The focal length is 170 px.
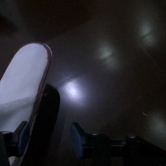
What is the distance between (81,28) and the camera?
451mm

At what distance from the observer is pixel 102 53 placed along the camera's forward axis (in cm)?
41.6

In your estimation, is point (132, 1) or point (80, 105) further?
point (132, 1)

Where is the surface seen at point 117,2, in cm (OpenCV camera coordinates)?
(12.2, -25.6, 50.5)

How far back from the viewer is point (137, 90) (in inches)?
14.80

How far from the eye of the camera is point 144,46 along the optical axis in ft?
1.407

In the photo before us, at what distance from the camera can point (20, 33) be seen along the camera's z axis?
17.44 inches

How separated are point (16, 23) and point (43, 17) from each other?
0.270 feet

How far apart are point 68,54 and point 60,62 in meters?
0.031

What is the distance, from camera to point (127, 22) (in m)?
0.466

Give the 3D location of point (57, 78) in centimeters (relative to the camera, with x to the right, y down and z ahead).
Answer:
(-5.7, -1.1, 38.3)

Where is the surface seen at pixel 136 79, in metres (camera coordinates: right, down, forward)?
(0.127, -0.008, 0.387)

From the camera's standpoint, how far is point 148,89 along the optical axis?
37.7cm

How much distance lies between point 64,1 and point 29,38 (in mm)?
180

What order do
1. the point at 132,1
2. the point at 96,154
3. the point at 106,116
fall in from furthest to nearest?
the point at 132,1 > the point at 106,116 > the point at 96,154

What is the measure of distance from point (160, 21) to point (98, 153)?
0.513 m

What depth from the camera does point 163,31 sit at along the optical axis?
0.455 metres

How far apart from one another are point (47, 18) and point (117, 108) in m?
0.317

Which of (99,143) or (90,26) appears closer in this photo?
(99,143)

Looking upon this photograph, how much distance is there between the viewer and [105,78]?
0.386m

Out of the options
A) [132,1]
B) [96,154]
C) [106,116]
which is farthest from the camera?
[132,1]
